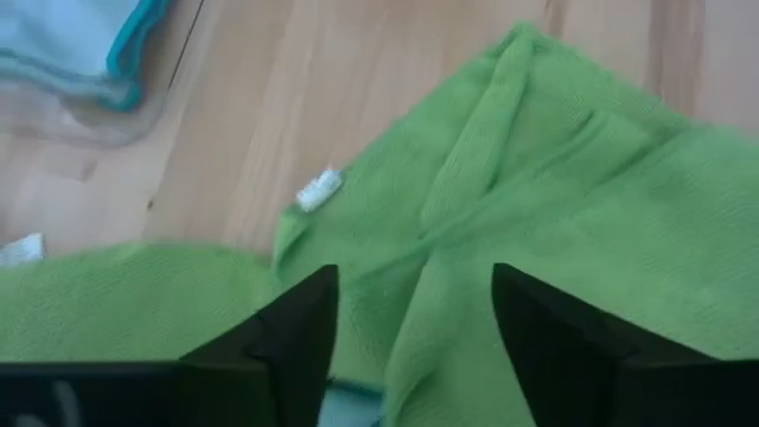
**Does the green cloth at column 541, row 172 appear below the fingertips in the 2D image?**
No.

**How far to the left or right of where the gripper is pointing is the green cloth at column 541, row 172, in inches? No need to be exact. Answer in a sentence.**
The left-right offset of the green cloth at column 541, row 172 with respect to the end effector is 2 inches to the right.

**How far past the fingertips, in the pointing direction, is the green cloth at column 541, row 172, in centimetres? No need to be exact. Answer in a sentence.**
The remaining forward travel before the fingers are even with the green cloth at column 541, row 172 is 6 centimetres.

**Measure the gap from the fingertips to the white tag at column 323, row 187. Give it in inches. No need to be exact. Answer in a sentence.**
From the end effector fingertips to the white tag at column 323, row 187 it is 4 inches.

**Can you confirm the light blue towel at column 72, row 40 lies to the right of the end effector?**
No

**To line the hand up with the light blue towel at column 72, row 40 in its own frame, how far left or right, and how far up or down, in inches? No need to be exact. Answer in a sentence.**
Aligning the claw with the light blue towel at column 72, row 40 in the gripper's own frame takes 7 inches to the left and 3 inches up.

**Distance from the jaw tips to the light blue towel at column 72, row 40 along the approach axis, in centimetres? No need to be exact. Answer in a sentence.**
In the gripper's forward direction, the gap from the tips to the light blue towel at column 72, row 40 measures 13 centimetres.

